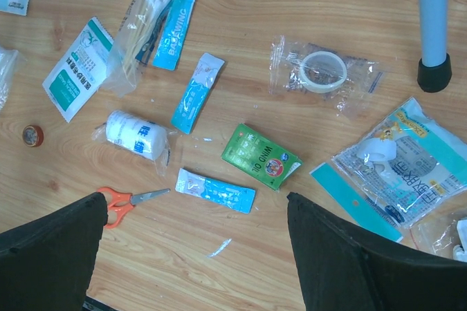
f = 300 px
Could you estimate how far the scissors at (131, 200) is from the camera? about 12.3 inches
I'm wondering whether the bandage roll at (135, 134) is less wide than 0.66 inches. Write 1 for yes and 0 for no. 0
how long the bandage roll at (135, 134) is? about 2.4 inches
